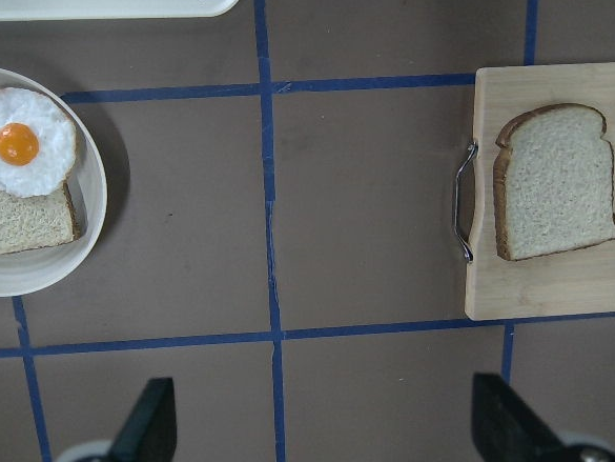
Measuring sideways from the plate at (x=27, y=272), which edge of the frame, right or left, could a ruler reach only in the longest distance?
right
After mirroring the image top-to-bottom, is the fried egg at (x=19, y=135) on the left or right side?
left
